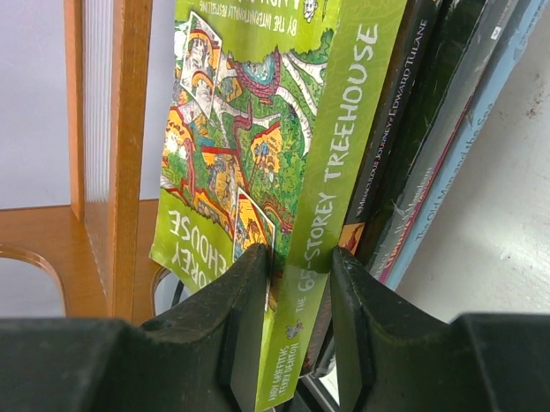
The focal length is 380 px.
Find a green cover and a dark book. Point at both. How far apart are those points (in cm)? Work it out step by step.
Green cover: at (279, 70), depth ≈ 12.9 cm
Dark book: at (455, 62), depth ≈ 13.0 cm
Difference across the image ≈ 6.0 cm
Depth difference = 13.0 - 12.9 = 0.1 cm
Distance = √(difference across the image² + depth difference²) = √(6.0² + 0.1²) = 6.0 cm
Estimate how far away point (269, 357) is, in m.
0.165
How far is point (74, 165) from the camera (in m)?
0.262
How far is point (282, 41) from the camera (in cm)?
12.6
